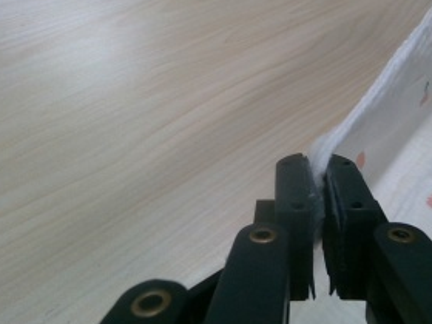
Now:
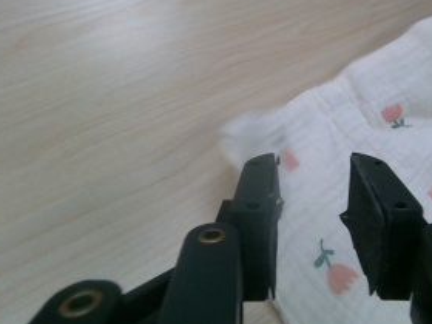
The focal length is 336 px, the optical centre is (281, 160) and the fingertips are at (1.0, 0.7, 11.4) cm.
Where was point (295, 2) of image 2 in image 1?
[220, 15]
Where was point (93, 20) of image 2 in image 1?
[35, 46]
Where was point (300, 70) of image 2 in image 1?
[223, 71]
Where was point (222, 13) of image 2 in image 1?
[154, 30]
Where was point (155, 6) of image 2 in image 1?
[92, 30]
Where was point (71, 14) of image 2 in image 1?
[15, 42]
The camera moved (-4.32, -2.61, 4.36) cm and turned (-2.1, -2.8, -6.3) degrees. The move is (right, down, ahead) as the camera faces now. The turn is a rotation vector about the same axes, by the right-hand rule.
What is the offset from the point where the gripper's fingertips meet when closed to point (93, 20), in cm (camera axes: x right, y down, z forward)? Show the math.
Same point in image 1: (35, 46)
Lens distortion: small
Without the rotation = (35, 46) rotated by (2.1, 2.8, 6.3) degrees = (70, 11)
Parallax in x = 70 − 93 = -23 px
Pixels from centre = 70 − 281 = -211 px
Depth = (focal length × move right − pixels from centre × move ahead) / parallax = (336 × (-4.32) − (-211) × 4.36) / (-23) = (-1451.52 − (-919.96)) / (-23) = -531.56 / (-23) = 23.1 cm
Right of the camera ≈ -13.1 cm
Down from the camera ≈ -9.7 cm
From the fingertips = (right, down, depth) − fingertips = (-13.1, -9.7, 23.1) − (1.0, 0.7, 11.4) = (-14.1, -10.4, 11.7) cm
Between the fingers? no
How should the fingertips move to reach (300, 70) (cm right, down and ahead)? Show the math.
Same point in image 1: (223, 71)
Lens distortion: small
Without the rotation = (223, 71) rotated by (2.1, 2.8, 6.3) degrees = (250, 53)
Parallax in x = 250 − 300 = -50 px
Pixels from centre = 250 − 281 = -31 px
Depth = (focal length × move right − pixels from centre × move ahead) / parallax = (336 × (-4.32) − (-31) × 4.36) / (-50) = (-1451.52 − (-135.16)) / (-50) = -1316.36 / (-50) = 26.3 cm
Right of the camera = (x − centre x) × depth / focal length = (300 − 281) × 26.3 / 336 = 1.5 cm
Down from the camera = (y − centre y) × depth / focal length = (70 − 160) × 26.3 / 336 = -7.0 cm
From the fingertips = (right, down, depth) − fingertips = (1.5, -7.0, 26.3) − (1.0, 0.7, 11.4) = (0.5, -7.7, 14.9) cm
Between the fingers? no
